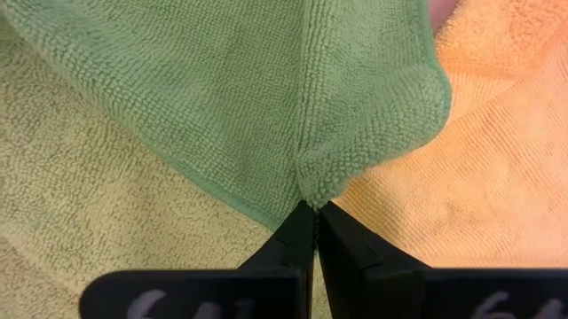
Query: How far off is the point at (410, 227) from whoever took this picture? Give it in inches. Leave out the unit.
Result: 5.5
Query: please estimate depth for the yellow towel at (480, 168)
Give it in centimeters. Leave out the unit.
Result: 14.9
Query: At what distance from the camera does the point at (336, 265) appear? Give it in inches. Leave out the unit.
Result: 3.0
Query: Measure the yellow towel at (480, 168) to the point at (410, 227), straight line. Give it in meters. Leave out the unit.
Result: 0.051
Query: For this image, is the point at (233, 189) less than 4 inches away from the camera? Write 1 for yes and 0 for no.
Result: 0
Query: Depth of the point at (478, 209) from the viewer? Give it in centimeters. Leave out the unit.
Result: 14.8
